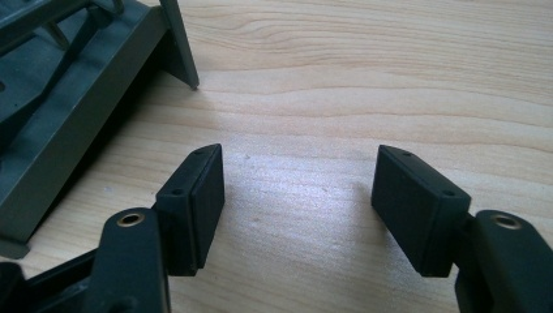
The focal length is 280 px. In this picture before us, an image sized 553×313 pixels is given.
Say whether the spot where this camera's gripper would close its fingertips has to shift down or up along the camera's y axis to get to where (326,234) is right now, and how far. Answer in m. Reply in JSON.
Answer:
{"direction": "down", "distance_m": 0.021}

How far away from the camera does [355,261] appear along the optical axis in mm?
96

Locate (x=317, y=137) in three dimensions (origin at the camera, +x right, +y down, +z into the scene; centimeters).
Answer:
(1.8, -0.8, 12.0)

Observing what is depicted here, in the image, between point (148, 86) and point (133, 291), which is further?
point (148, 86)

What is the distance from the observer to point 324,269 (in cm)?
9.5

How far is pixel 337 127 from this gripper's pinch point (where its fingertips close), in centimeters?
2.8

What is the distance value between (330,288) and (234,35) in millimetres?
129

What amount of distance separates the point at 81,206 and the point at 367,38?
153 millimetres

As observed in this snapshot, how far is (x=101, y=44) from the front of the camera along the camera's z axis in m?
0.093

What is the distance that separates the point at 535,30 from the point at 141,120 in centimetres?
21.0

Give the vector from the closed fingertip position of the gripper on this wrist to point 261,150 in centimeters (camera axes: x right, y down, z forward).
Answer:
(-1.5, -0.9, 0.5)

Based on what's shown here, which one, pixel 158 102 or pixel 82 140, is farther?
pixel 158 102

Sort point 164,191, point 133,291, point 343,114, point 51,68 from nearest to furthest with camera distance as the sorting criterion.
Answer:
point 133,291
point 164,191
point 51,68
point 343,114

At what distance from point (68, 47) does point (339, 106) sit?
10.3 centimetres

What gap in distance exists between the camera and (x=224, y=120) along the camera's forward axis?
4.89 inches

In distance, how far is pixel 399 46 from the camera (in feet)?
0.485

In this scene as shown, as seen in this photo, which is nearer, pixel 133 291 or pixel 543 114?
pixel 133 291

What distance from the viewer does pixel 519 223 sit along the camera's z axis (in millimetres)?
61

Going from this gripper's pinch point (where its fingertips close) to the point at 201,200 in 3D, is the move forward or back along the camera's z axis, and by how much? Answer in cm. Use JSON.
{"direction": "back", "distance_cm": 4.4}

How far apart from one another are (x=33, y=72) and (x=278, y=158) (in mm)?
85

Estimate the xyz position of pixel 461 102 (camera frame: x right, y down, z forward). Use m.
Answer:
(0.085, -0.025, 0.129)

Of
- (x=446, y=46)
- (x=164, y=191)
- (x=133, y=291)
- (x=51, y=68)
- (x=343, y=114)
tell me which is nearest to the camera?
(x=133, y=291)

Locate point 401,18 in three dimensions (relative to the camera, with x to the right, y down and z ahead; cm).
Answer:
(7.0, -7.7, 15.9)

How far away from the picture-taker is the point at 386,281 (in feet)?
0.306

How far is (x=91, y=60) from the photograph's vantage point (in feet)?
0.301

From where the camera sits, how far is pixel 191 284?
0.304 ft
